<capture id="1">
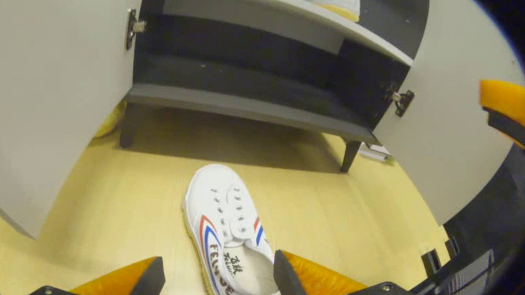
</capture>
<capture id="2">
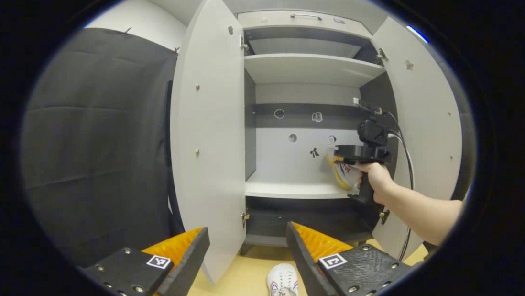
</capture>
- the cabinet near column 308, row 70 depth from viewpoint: 38.0 cm
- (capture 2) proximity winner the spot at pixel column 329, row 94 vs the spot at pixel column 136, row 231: the spot at pixel column 329, row 94
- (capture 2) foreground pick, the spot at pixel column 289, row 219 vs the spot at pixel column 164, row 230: the spot at pixel column 289, row 219
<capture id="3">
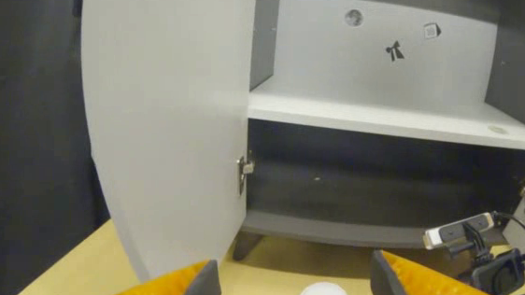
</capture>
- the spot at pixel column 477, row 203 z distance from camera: 41.2 cm
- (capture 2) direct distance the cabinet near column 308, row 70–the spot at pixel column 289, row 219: 52.8 cm
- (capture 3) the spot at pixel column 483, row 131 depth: 26.8 cm
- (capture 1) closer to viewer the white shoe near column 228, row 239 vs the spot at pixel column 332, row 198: the white shoe near column 228, row 239
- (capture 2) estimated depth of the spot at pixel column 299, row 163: 50.2 cm
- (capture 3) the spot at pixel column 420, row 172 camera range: 50.1 cm
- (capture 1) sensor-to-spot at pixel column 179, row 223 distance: 26.3 cm
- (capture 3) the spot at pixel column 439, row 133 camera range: 26.9 cm
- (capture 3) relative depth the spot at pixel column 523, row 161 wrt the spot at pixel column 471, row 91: -11.9 cm
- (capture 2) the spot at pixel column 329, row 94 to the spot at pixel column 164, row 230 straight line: 122.2 cm
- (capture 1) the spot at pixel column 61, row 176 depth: 11.2 cm
